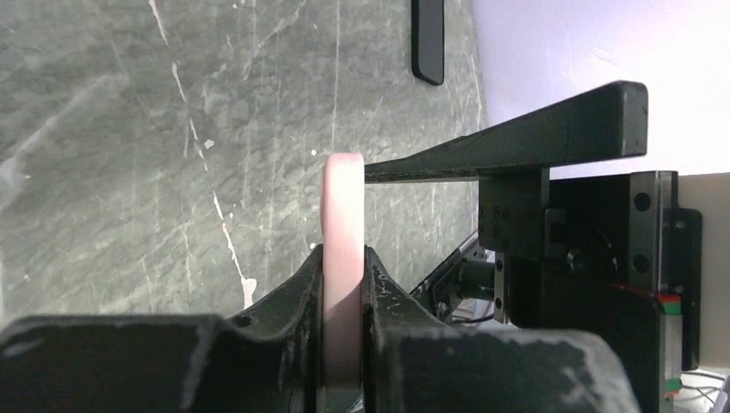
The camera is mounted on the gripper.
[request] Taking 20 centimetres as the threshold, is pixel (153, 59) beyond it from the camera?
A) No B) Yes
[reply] B
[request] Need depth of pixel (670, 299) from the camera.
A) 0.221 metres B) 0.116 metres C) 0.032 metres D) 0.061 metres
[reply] B
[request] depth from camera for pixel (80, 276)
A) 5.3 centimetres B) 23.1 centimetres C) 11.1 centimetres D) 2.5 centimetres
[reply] B
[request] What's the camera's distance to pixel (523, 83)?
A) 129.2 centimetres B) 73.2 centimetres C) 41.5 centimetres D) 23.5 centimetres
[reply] B
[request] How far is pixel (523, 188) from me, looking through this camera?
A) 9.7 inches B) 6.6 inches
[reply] B
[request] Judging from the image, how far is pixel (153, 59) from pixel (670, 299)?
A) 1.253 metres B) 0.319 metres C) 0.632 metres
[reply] B
